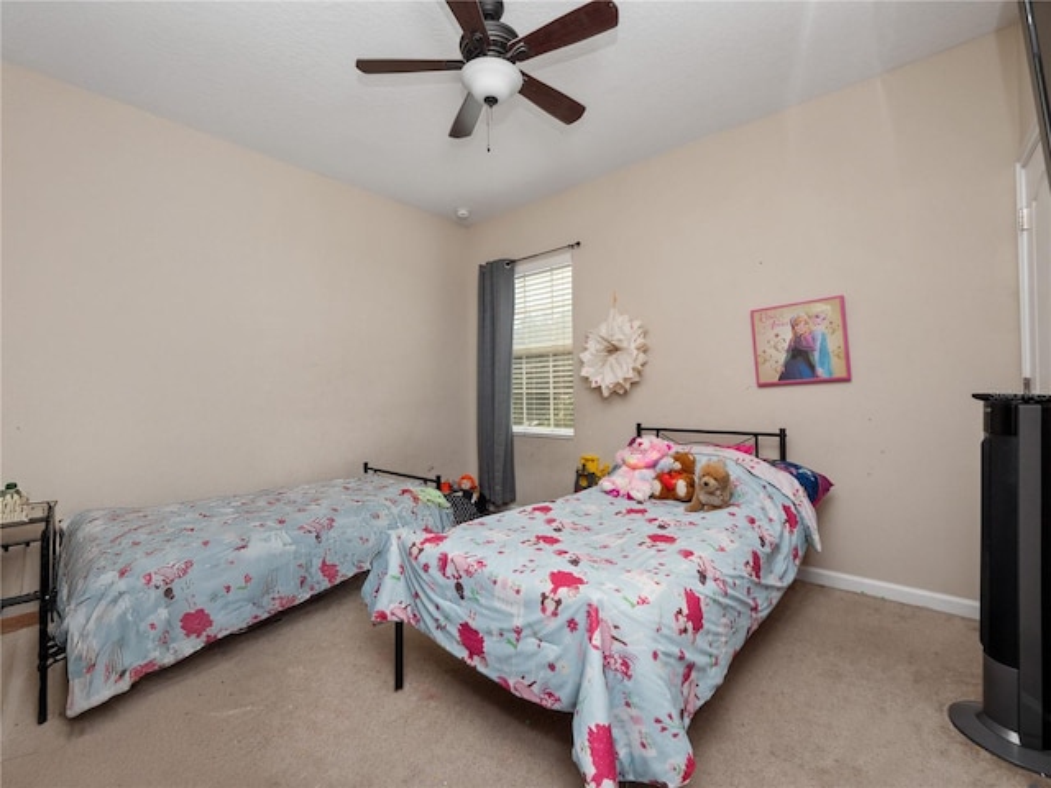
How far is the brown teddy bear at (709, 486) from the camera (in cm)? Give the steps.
Edges: (709, 459), (709, 510)
Physical span ~ 24.0 cm
Apparent span = 510 - 459 = 51 px
Focal length ~ 480 px
Depth = focal length * physical span / apparent span = 480 * 24.0 / 51 = 225.9 cm
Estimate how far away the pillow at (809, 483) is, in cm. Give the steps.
Edges: (775, 459), (820, 503)
Physical span ~ 33.5 cm
Apparent span = sqrt((820 - 775)**2 + (503 - 459)**2) = 63 px
Depth = focal length * physical span / apparent span = 480 * 33.5 / 63 = 255.2 cm
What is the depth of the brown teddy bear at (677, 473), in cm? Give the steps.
Edges: (678, 451), (678, 501)
Physical span ~ 26.3 cm
Apparent span = 501 - 451 = 50 px
Depth = focal length * physical span / apparent span = 480 * 26.3 / 50 = 252.5 cm
